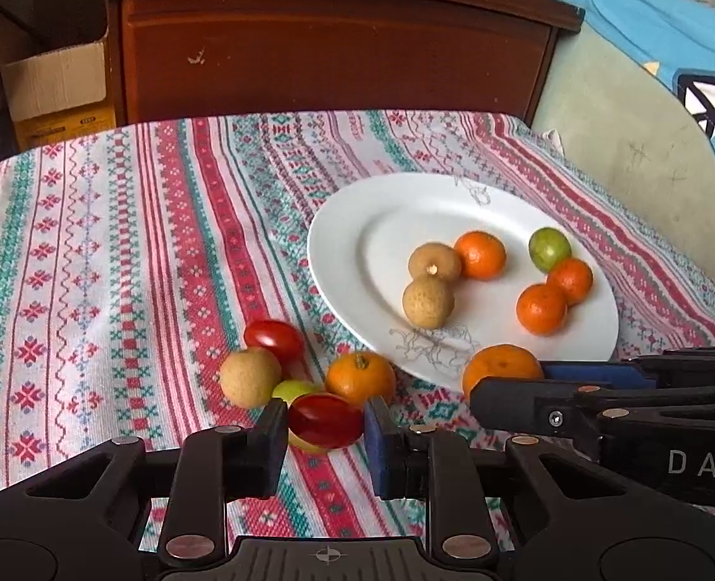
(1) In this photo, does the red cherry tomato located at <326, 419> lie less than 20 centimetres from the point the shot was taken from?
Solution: Yep.
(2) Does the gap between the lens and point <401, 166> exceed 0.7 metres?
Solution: Nope.
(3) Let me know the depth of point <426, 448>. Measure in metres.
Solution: 0.104 metres.
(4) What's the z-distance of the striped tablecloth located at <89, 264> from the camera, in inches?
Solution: 9.9 inches.
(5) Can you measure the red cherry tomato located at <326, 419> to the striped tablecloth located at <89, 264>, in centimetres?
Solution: 19.6 centimetres.
